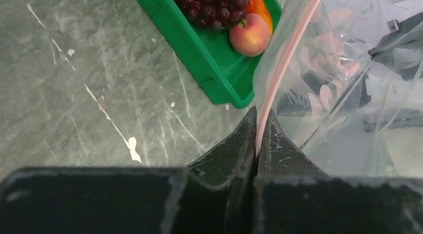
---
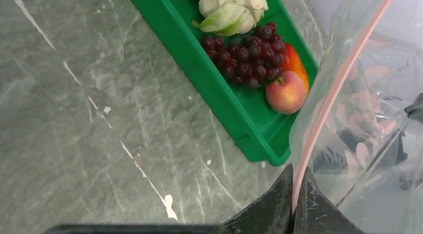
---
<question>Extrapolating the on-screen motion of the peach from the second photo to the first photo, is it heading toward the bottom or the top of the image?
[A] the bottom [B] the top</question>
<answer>[B]</answer>
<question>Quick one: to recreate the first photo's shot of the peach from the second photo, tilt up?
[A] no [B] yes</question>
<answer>[A]</answer>
